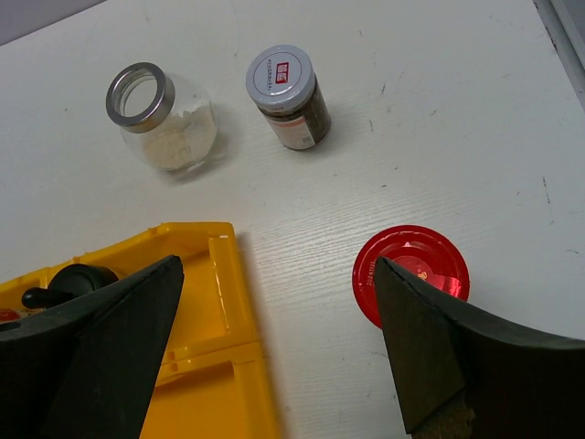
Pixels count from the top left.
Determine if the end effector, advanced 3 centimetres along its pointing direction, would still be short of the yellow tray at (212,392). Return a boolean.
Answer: False
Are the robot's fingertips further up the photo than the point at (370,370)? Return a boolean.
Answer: True
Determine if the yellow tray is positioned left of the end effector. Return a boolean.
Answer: True
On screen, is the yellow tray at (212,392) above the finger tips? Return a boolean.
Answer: False
